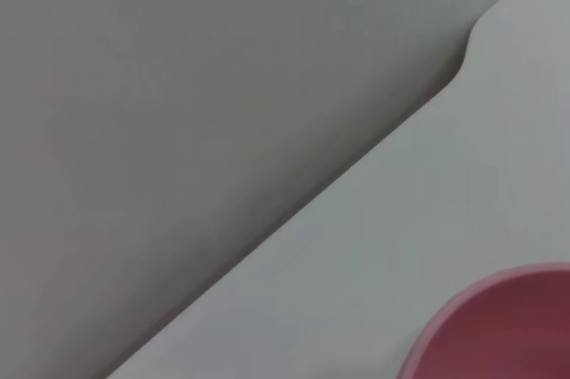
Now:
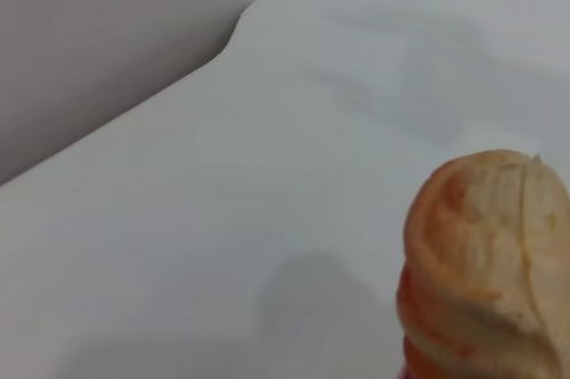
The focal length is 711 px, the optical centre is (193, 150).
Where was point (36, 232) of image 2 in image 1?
[314, 270]
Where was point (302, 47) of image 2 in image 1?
[541, 53]
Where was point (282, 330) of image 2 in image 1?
out of view
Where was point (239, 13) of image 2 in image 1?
[468, 28]
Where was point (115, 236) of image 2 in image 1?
[388, 267]
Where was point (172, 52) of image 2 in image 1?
[405, 82]
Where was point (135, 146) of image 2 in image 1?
[388, 179]
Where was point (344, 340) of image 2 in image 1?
out of view
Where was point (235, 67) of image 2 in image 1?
[474, 86]
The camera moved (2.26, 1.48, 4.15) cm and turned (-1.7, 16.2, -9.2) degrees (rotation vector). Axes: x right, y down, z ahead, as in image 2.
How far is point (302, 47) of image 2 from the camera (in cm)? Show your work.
In image 1: (541, 53)
Lens distortion: small
With the camera's turn undone = (541, 53) rotated by (1.7, -16.2, 9.2) degrees = (330, 78)
Shift in y = 78 - 47 = 31 px
Pixels from centre = 78 - 150 = -72 px
Depth = (focal length × move down - pixels from centre × move ahead) / shift = (711 × 1.48 - (-72) × 4.15) / 31 = (1052.28 - (-298.8)) / 31 = 1351.08 / 31 = 43.6 cm
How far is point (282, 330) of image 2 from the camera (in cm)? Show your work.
In image 1: out of view, so can't triangulate
Estimated depth ≈ 32.3 cm
